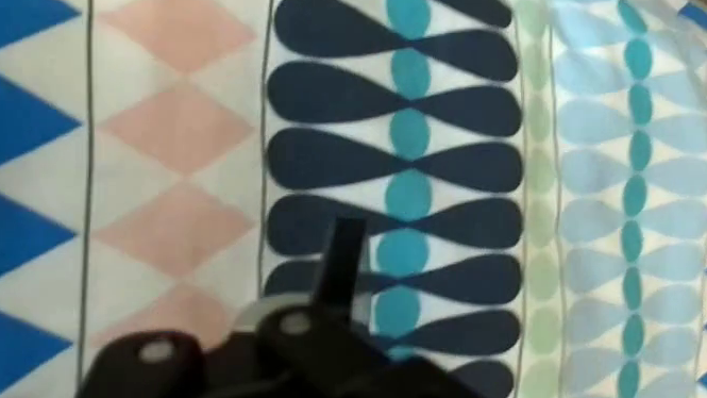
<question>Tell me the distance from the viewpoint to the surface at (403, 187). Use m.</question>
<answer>About 0.236 meters</answer>
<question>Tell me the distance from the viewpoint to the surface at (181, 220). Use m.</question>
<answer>About 0.197 meters</answer>
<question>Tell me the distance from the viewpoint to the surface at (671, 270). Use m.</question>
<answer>About 0.320 meters</answer>
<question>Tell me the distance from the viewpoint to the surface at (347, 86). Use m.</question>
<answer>About 0.222 meters</answer>
